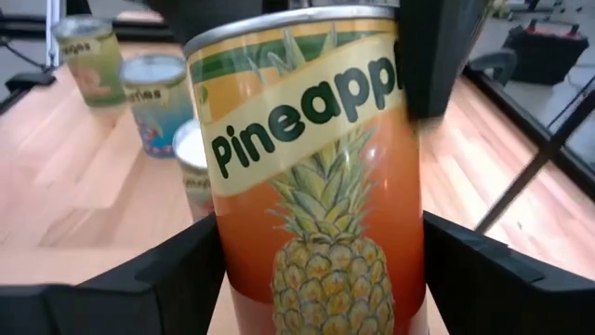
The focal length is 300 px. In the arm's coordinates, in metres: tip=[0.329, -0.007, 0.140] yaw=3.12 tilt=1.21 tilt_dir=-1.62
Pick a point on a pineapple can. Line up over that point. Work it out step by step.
Pineapple can: at (315, 167)
Spot straight below the gripper: (325, 221)
Gap right in the image ≈ -0.009 m
Gap up in the image ≈ -0.016 m, ignoring height (the point only appears above the landing spot because of the viewpoint)
Image right, in the arm's axes = (cos(yaw), sin(yaw)) = (cos(3.12), sin(3.12)) = (-1.000, 0.022)
Image up, in the arm's axes = (-sin(yaw), cos(yaw)) = (-0.022, -1.000)
Move = gap right * image right + gap up * image up = -0.009 * (-1.000, 0.022) + (-0.016) * (-0.022, -1.000) = (0.009, 0.016) m
Goal = tip + move = (0.329, -0.007) + (0.009, 0.016) = (0.338, 0.009) m
Length of the move = sqrt(0.009^2 + 0.016^2) = 0.018 m
Lined up before moving (within 0.02 m)? 0.018 < 0.02, so yes
